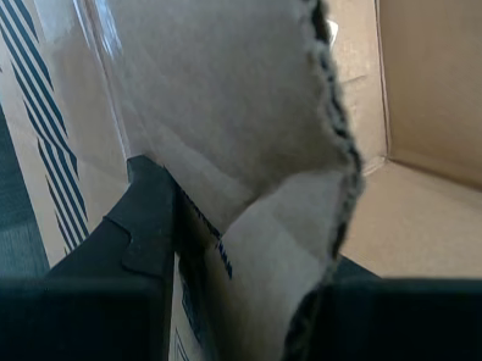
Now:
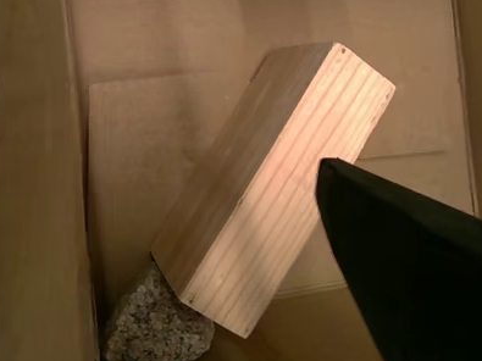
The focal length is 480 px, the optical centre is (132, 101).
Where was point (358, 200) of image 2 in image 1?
on the gripper
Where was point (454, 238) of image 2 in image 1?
on the gripper
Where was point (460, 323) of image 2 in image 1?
on the gripper
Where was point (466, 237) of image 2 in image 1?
on the gripper
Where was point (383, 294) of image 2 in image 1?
on the gripper
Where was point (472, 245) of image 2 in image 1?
on the gripper
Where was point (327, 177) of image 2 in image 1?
on the gripper
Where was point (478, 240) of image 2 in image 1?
on the gripper
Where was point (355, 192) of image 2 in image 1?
on the gripper
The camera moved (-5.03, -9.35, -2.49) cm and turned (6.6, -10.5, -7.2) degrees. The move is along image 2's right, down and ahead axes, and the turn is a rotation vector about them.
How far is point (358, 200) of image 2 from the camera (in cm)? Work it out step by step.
Match in image 1: it moves with the camera, so can't triangulate
Estimated depth ≈ 8.8 cm
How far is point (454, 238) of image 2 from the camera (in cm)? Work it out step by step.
Match in image 1: it moves with the camera, so can't triangulate
Estimated depth ≈ 6.7 cm
